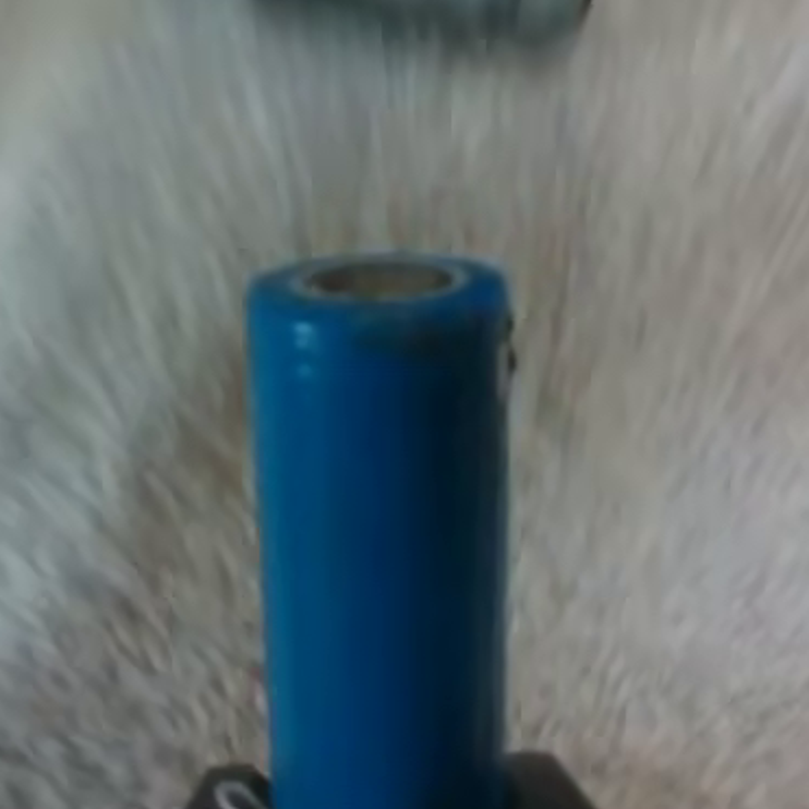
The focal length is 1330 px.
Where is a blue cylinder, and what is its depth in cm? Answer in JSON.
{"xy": [378, 352], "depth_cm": 7.2}
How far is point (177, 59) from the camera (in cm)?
16.5
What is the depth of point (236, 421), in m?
0.176
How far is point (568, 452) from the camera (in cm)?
17.3
